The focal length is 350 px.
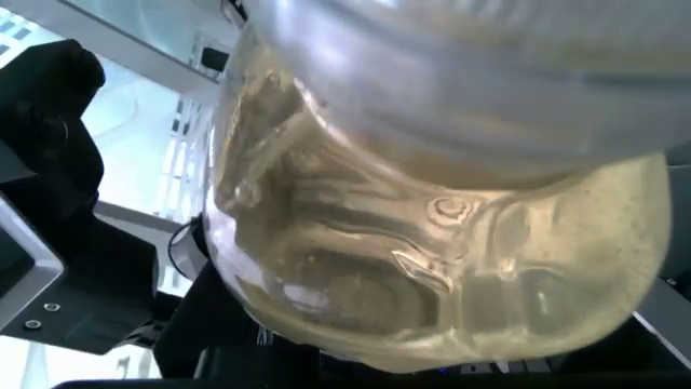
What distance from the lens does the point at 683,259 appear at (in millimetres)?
922
